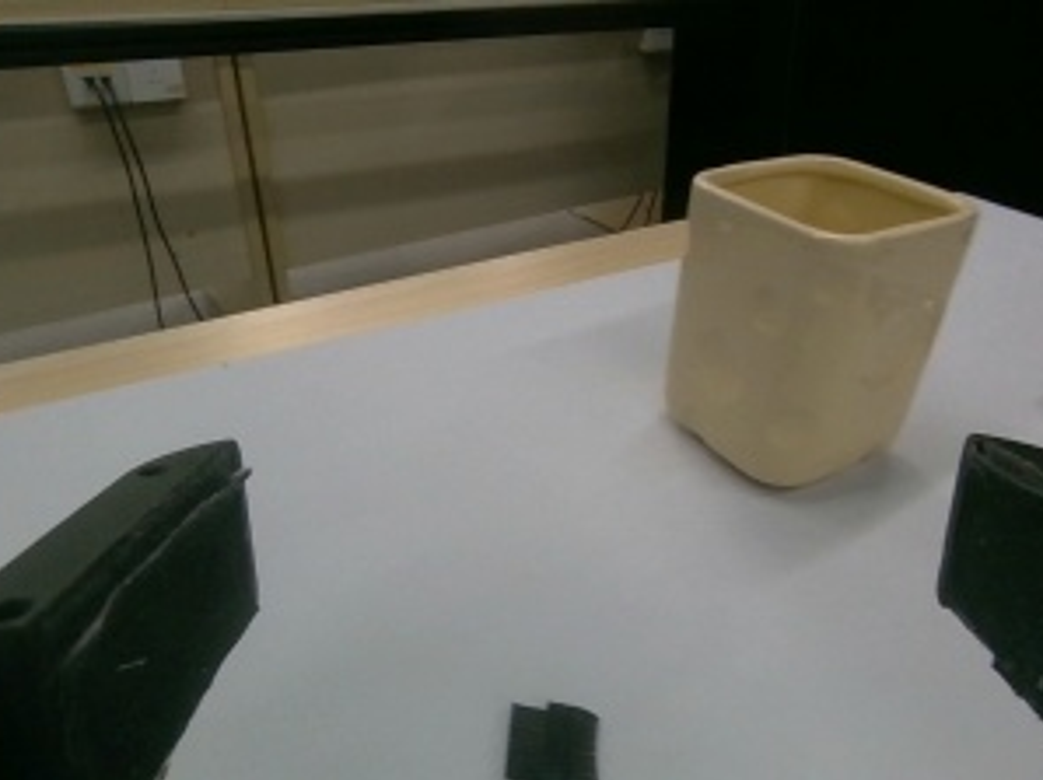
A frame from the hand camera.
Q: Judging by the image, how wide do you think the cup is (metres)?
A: 0.096
